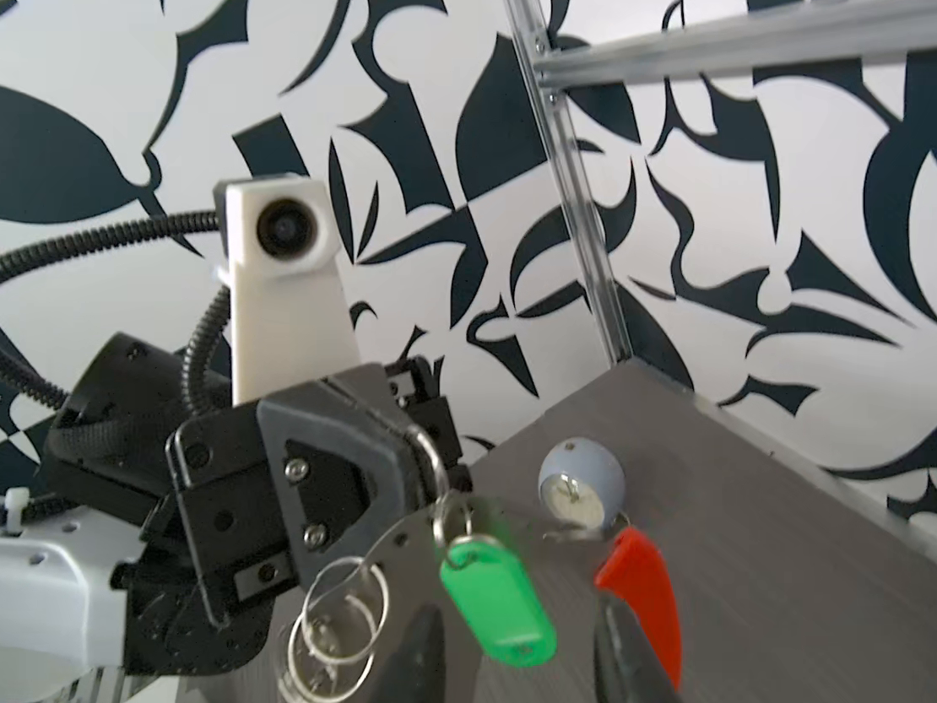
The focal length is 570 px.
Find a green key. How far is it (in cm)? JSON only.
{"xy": [489, 584], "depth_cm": 13.7}
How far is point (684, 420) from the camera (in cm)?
70.3
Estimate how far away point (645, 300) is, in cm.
79.2
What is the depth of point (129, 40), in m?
0.551
